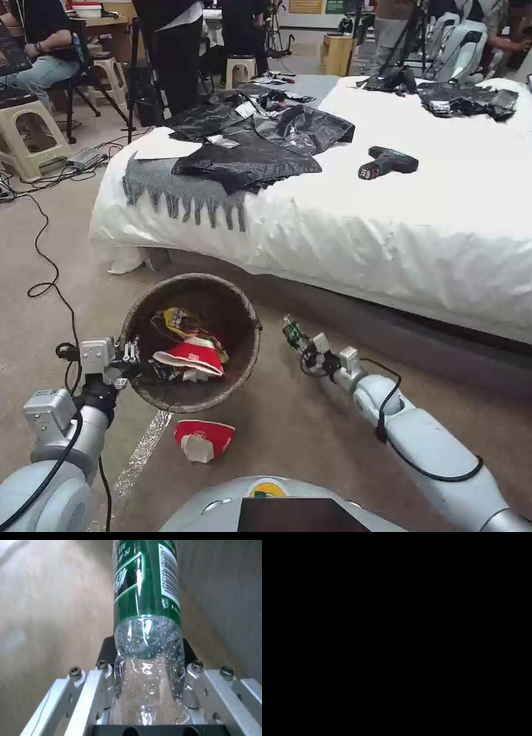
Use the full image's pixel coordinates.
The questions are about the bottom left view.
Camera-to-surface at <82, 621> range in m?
0.373 m.
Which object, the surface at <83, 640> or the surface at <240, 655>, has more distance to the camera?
The surface at <83, 640>.
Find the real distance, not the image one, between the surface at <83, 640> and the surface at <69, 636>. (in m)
0.042 m.
